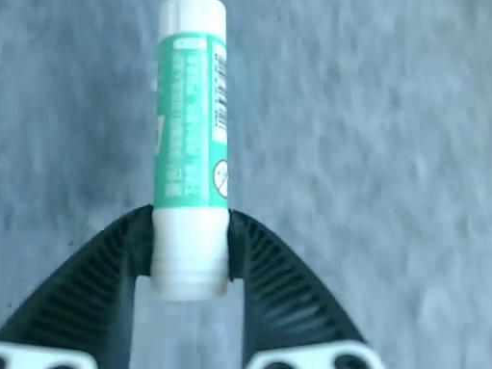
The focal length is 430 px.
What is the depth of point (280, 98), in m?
0.171
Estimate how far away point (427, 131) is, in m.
0.180
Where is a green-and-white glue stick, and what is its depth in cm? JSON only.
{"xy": [191, 207], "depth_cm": 11.4}
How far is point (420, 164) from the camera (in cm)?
17.8
